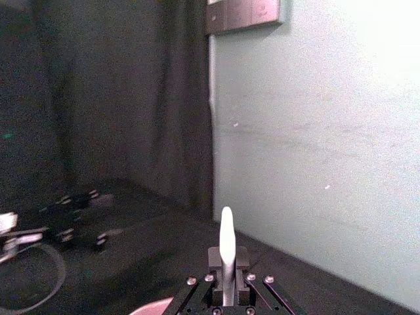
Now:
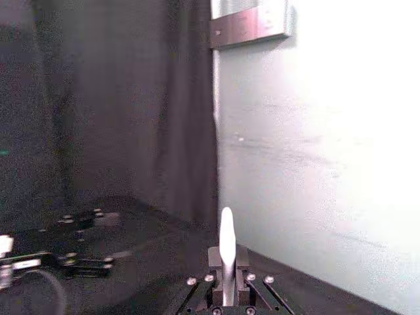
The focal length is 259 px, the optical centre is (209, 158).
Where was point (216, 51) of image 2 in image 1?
[212, 37]
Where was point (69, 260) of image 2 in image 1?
[67, 236]
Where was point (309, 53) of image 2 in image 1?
[302, 40]
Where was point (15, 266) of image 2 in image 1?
[18, 240]
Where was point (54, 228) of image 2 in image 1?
[53, 208]
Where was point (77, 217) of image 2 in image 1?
[73, 198]
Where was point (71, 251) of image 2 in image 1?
[69, 228]
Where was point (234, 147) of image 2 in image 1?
[229, 132]
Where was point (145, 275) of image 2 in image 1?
[138, 251]
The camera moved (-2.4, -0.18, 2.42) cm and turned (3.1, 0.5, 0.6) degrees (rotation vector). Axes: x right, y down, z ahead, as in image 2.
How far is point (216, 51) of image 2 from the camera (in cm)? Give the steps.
Match in image 1: (212, 37)
Lens distortion: small
Without the rotation = (212, 37) rotated by (-3.1, -0.5, -0.6) degrees = (209, 54)
Shift in x = 209 - 216 = -7 px, too small to triangulate
Depth by eye ~ 86.8 cm
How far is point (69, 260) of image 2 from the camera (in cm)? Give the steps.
Match in image 1: (67, 236)
Lens distortion: small
Without the rotation = (67, 236) rotated by (-3.1, -0.5, -0.6) degrees = (62, 254)
Shift in x = 62 - 69 = -7 px, too small to triangulate
Depth by eye ~ 29.9 cm
